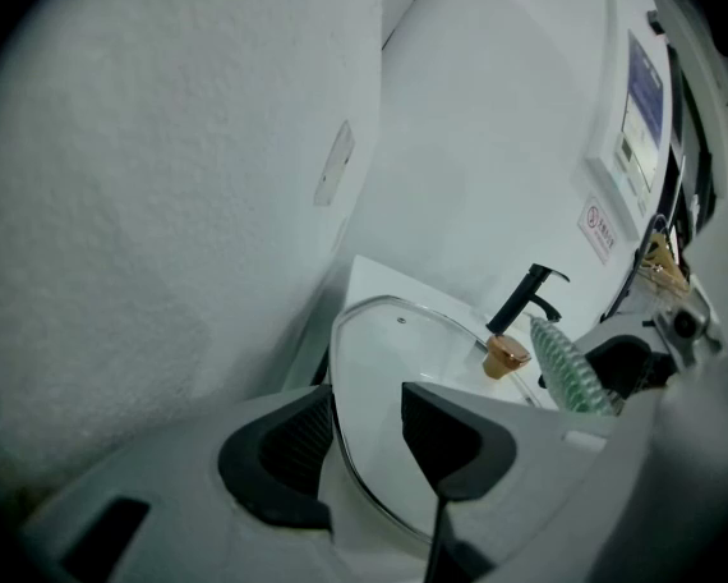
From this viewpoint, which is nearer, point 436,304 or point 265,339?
point 265,339

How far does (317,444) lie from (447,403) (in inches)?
2.83

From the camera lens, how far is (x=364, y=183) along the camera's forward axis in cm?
34.8

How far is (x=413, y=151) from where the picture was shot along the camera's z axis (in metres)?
0.32

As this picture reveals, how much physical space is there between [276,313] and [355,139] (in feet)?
0.54

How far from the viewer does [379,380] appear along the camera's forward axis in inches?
6.27

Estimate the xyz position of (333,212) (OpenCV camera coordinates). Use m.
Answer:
(-0.032, -0.084, 0.197)

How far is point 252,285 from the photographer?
0.08m

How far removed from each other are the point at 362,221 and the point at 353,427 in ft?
1.18

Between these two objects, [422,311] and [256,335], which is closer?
[256,335]

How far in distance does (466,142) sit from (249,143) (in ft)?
1.45

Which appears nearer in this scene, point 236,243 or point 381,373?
point 236,243

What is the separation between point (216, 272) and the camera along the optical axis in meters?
0.05

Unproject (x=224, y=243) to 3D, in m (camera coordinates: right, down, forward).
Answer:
(-0.043, -0.015, 0.051)

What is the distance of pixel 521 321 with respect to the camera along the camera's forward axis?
50.0 centimetres

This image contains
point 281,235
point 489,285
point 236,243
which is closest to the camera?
point 236,243

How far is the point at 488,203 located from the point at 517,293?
20.4 centimetres

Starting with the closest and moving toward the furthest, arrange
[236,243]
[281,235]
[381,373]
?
[236,243] → [281,235] → [381,373]

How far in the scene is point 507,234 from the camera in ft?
1.27

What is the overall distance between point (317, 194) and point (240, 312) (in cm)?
8.9

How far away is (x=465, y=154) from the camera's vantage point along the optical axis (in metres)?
0.32

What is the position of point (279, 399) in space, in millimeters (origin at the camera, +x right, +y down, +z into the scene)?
(-43, 54, 85)

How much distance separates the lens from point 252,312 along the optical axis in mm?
90
